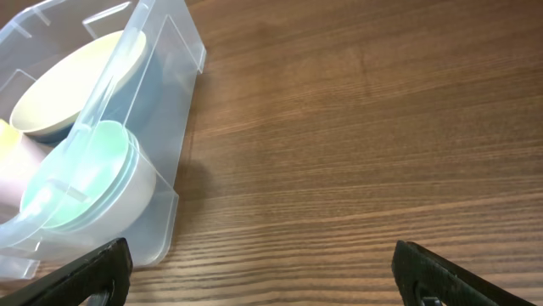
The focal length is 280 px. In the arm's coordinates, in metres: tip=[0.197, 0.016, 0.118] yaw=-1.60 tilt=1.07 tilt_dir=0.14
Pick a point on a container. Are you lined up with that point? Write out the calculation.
Container: pixel (144, 102)
Where the gripper would land if it went straight down: (321, 302)
Error right in the image ≈ -0.139 m
Error up in the image ≈ 0.159 m
Image right, in the arm's axes = (cos(yaw), sin(yaw)) = (cos(-1.60), sin(-1.60)) = (-0.029, -1.000)
Image up, in the arm's axes = (-sin(yaw), cos(yaw)) = (1.000, -0.029)
Move = error right × image right + error up × image up = -0.139 × (-0.029, -1.000) + 0.159 × (1.000, -0.029) = (0.163, 0.134) m
New position = tip + move = (0.197, 0.016) + (0.163, 0.134) = (0.360, 0.150) m
Length of the move = √(0.163² + 0.134²) = 0.211 m
Lined up (within 0.02 m)? 0.211 ≥ 0.02, so no
